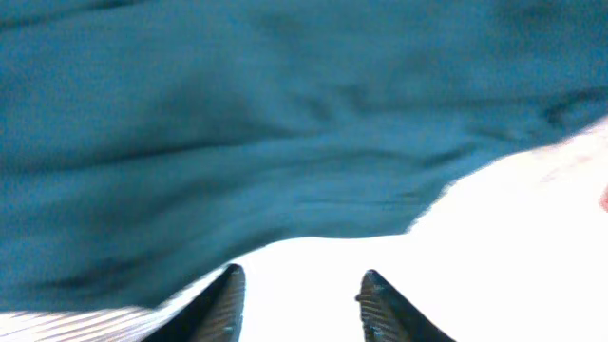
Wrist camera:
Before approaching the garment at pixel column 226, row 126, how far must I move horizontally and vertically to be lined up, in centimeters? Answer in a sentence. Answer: The lateral and vertical move bringing the gripper in line with the garment at pixel column 226, row 126 is 5 cm to the left and 1 cm up.
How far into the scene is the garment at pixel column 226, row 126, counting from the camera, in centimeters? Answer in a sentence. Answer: The camera's distance to the garment at pixel column 226, row 126 comes out to 19 cm.
